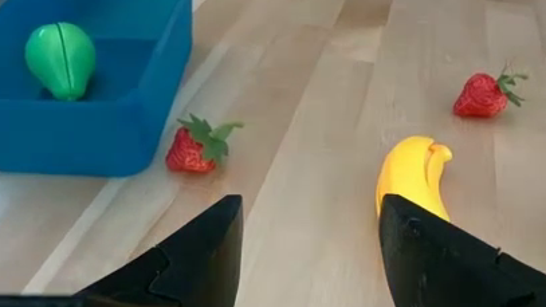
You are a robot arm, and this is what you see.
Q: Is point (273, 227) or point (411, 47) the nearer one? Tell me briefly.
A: The nearer one is point (273, 227).
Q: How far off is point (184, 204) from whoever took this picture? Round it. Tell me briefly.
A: The depth is 26 centimeters.
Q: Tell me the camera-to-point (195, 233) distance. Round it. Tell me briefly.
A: About 8 centimeters from the camera.
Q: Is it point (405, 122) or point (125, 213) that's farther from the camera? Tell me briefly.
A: Probably point (405, 122).
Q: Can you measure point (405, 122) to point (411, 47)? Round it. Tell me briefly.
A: That's roughly 11 centimeters.
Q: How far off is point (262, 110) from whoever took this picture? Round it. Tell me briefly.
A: Maybe 32 centimeters.
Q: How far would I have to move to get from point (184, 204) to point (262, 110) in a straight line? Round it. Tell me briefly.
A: Roughly 10 centimeters.
